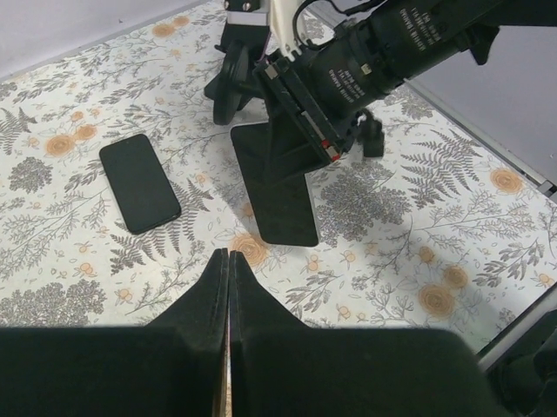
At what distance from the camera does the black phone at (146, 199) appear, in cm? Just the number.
48.0
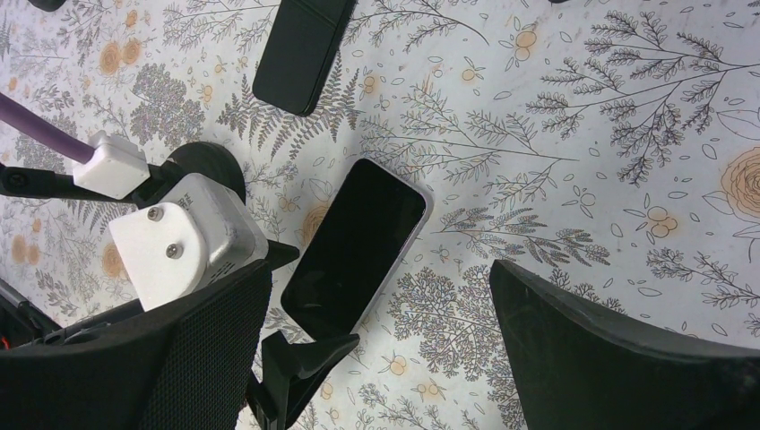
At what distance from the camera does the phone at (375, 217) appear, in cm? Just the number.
28.9
